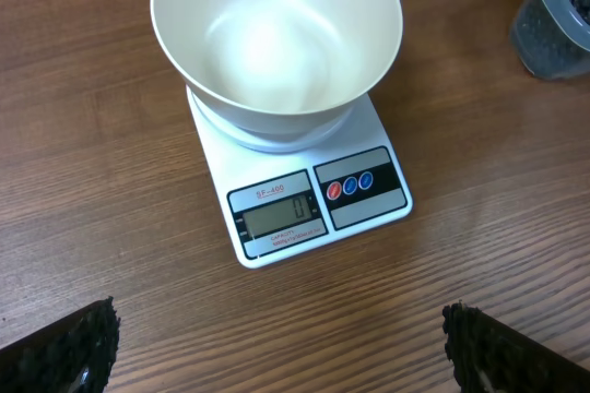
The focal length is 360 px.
> wrist view, how much up or down to line the jaws with the white bowl at pixel x=279, y=60? Answer in a sentence.
Offset is 4.5 centimetres up.
> Report the distance the white bowl at pixel x=279, y=60 lies ahead of the fingertips along the gripper's heading. Tell me briefly.
Approximately 24.3 centimetres.
> Must the jaws be moved left so they line up with the scale at pixel x=313, y=187? Return a boolean.
false
> Tell me the sideways offset of the white bowl at pixel x=279, y=60 relative to the end effector. Tell me briefly.
Around 0.9 centimetres to the left.
> How far ahead of your fingertips is the scale at pixel x=313, y=187, counting only the way the gripper faces? Tell me briefly.
19.0 centimetres.
